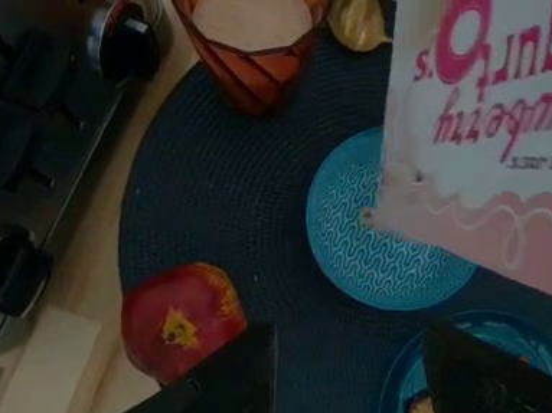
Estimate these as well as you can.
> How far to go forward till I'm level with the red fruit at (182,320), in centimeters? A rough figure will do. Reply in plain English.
Only counting the approach direction, the red fruit at (182,320) is forward of the fingertip plane by 13 cm.
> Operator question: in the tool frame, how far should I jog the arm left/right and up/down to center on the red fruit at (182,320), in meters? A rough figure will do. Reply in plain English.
To line the gripper up with the red fruit at (182,320) in its own frame, it should move 0.08 m to the left and 0.06 m down.
